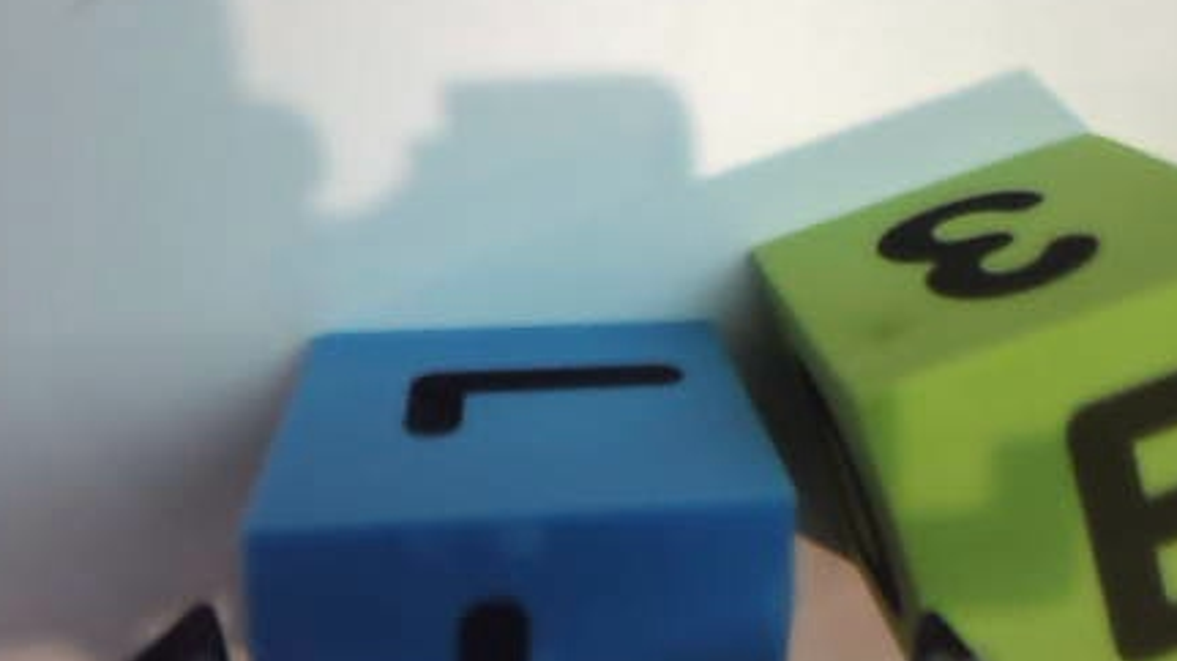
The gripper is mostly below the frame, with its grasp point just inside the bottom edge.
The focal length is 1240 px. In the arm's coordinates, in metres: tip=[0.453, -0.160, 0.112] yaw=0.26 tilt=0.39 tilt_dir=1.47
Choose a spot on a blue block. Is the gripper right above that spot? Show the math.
Blue block: pixel (520, 533)
Spot straight below the gripper: (555, 546)
Offset right in the picture ≈ -0.004 m
Offset up in the picture ≈ 0.001 m
Picture right, in the arm's axes = (cos(yaw), sin(yaw)) = (cos(0.26), sin(0.26)) = (0.966, 0.257)
Picture up, in the arm's axes = (-sin(yaw), cos(yaw)) = (-0.257, 0.966)
Move = offset right × picture right + offset up × picture up = -0.004 × (0.966, 0.257) + 0.001 × (-0.257, 0.966) = (-0.004, 0.000) m
Target = tip + move = (0.453, -0.160) + (-0.004, 0.000) = (0.449, -0.160) m
Distance to move = √((-0.004)² + 0.000²) = 0.004 m
Lined up (within 0.02 m)? 0.004 < 0.02, so yes
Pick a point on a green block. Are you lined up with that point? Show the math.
Green block: pixel (1080, 350)
Spot straight below the gripper: (555, 546)
Offset right in the picture ≈ 0.048 m
Offset up in the picture ≈ 0.018 m
Picture right, in the arm's axes = (cos(yaw), sin(yaw)) = (cos(0.26), sin(0.26)) = (0.966, 0.257)
Picture up, in the arm's axes = (-sin(yaw), cos(yaw)) = (-0.257, 0.966)
Move = offset right × picture right + offset up × picture up = 0.048 × (0.966, 0.257) + 0.018 × (-0.257, 0.966) = (0.042, 0.030) m
Target = tip + move = (0.453, -0.160) + (0.042, 0.030) = (0.495, -0.130) m
Distance to move = √(0.042² + 0.030²) = 0.052 m
Lined up (within 0.02 m)? 0.052 ≥ 0.02, so no
